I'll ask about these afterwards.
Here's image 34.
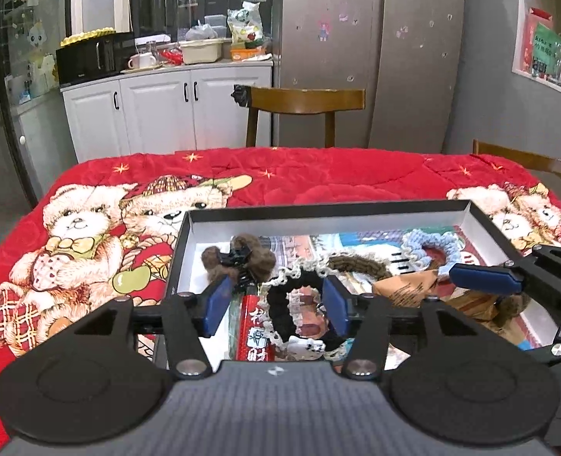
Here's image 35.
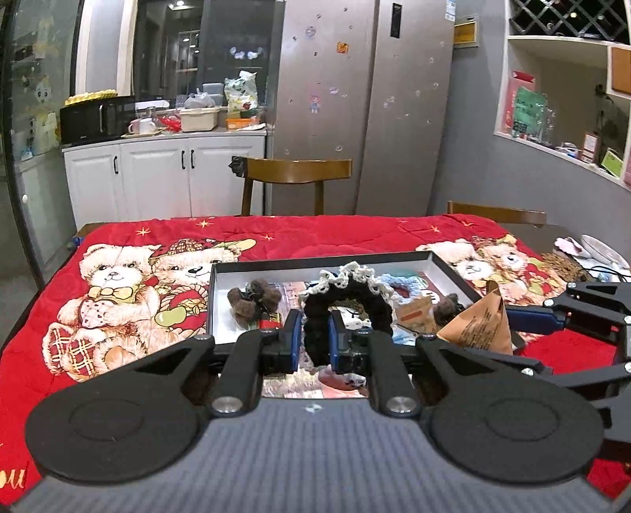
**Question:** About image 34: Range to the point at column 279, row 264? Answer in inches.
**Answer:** Looks like 9.9 inches.

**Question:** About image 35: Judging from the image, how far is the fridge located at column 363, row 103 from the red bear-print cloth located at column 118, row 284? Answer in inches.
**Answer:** It comes to 51.3 inches.

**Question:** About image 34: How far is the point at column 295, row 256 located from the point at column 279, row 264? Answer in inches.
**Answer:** The distance is about 0.7 inches.

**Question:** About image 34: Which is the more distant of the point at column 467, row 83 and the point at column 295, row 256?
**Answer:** The point at column 467, row 83 lies farther out.

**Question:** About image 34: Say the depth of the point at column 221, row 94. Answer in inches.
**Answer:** It's about 57.5 inches away.

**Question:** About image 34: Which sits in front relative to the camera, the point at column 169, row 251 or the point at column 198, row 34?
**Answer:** The point at column 169, row 251 is closest.

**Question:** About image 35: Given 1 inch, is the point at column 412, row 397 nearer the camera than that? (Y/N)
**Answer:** N

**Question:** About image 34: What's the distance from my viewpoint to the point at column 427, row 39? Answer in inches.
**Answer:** Roughly 40.1 inches.

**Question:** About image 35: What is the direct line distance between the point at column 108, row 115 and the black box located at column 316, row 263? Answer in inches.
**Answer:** My estimate is 67.1 inches.

